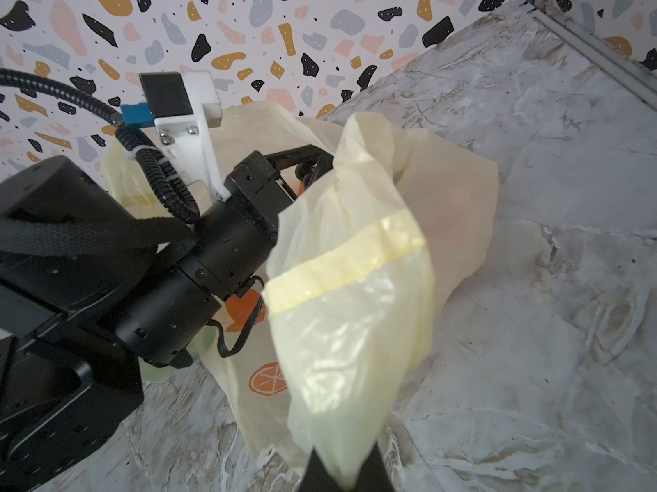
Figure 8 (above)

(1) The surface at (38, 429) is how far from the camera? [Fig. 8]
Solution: ~14.8 centimetres
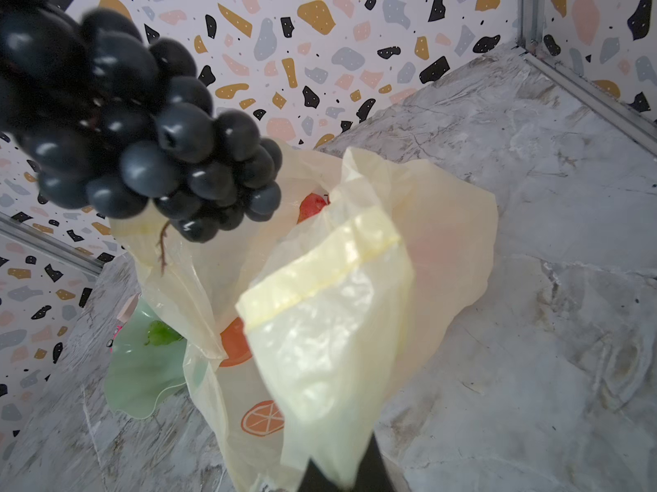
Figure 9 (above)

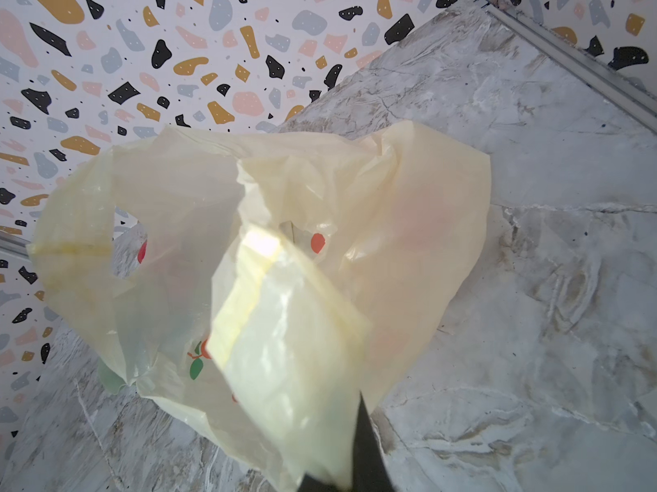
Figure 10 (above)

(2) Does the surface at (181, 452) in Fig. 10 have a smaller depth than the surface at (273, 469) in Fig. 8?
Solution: no
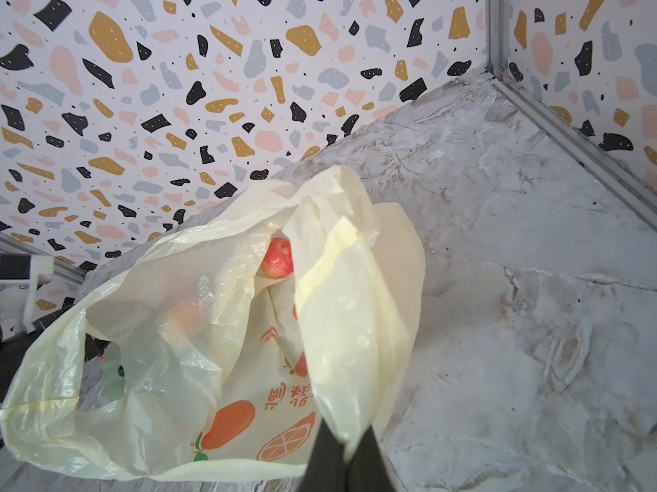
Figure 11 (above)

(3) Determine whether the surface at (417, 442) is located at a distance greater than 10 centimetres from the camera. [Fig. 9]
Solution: yes
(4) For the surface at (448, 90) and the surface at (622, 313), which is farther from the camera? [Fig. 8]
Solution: the surface at (448, 90)
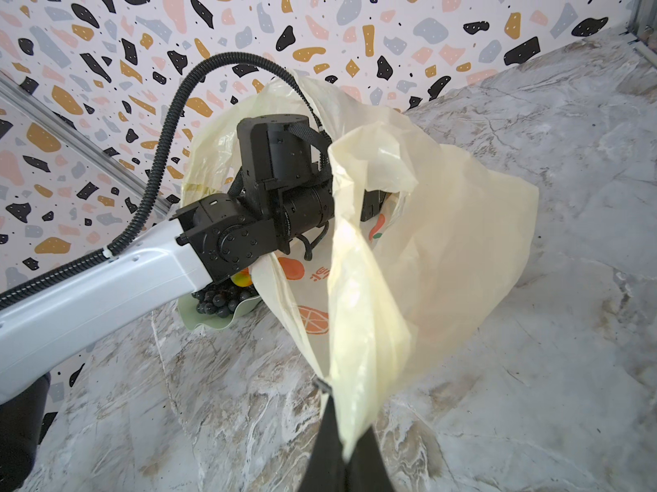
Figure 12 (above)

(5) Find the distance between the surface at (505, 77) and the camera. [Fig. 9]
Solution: ~43.8 centimetres
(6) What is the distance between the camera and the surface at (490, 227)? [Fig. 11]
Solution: ~35.4 centimetres
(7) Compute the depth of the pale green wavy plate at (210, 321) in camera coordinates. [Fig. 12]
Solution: ~43.8 centimetres
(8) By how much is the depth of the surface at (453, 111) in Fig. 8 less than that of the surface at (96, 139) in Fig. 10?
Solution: 19.0 centimetres
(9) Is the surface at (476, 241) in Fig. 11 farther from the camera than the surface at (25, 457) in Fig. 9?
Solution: no
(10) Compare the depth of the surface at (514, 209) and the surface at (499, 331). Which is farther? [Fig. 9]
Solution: the surface at (514, 209)
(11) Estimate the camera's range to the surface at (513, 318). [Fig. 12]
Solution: ~28.1 centimetres
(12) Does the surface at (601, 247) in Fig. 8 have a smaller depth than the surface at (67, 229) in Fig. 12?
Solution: yes
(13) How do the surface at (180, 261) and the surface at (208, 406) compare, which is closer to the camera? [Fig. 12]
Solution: the surface at (180, 261)
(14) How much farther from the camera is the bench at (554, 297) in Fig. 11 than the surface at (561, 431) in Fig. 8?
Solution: 7.5 centimetres
